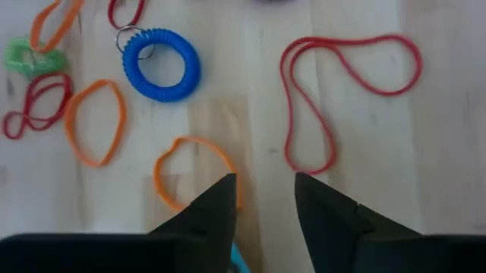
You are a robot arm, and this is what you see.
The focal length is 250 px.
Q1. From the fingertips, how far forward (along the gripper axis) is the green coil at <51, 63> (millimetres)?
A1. 110 millimetres

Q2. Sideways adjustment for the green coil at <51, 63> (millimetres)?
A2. 168 millimetres to the left

